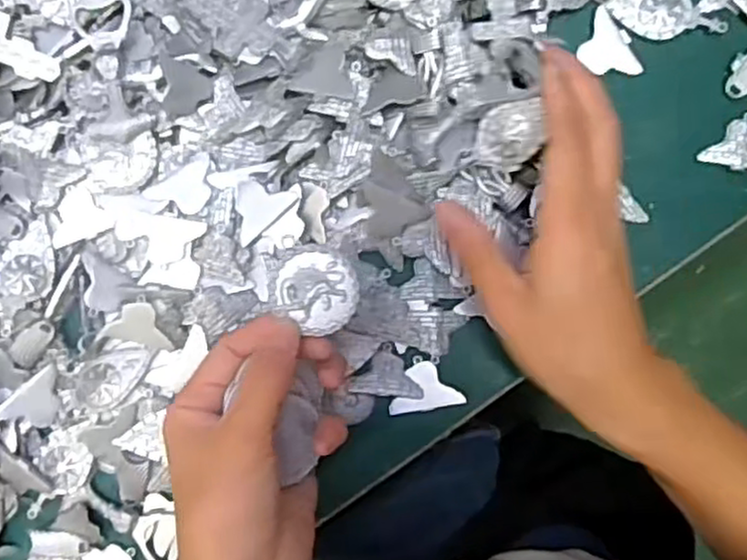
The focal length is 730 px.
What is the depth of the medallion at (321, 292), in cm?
30.1
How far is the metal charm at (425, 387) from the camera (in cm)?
35.8
